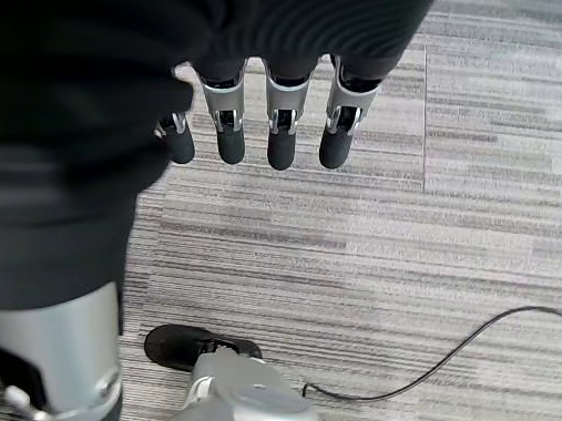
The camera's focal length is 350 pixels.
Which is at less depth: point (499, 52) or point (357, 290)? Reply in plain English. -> point (357, 290)
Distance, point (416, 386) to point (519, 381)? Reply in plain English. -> Somewhere around 6.2 inches.
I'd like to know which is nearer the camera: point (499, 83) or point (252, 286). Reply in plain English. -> That's point (252, 286).
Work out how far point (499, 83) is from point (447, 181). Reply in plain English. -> Straight line: 8.7 inches.
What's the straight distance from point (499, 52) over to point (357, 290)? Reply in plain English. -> About 20.8 inches, straight-line.
